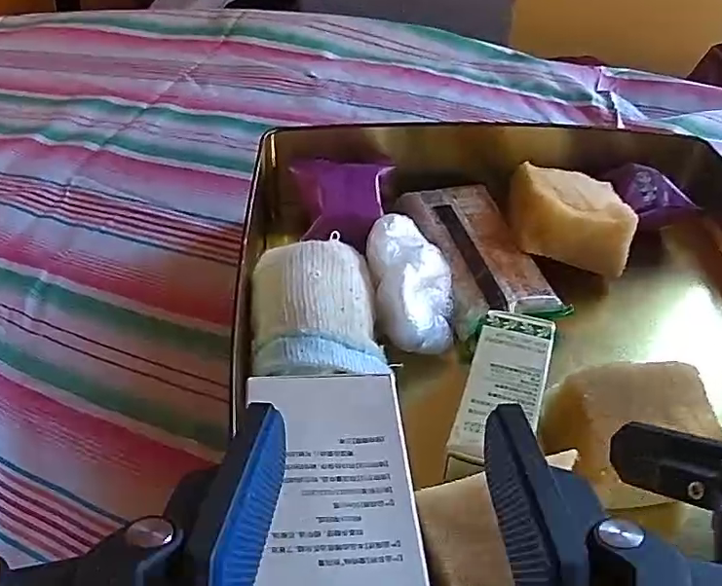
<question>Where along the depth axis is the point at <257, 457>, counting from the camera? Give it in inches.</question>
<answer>Estimated at 4.0in.</answer>
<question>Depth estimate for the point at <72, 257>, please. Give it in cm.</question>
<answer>Depth: 31.5cm.</answer>
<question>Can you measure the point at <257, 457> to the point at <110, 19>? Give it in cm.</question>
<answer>They're about 59.2cm apart.</answer>
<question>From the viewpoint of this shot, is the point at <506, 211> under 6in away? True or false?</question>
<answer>False.</answer>
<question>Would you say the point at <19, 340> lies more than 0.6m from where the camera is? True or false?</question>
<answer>False.</answer>
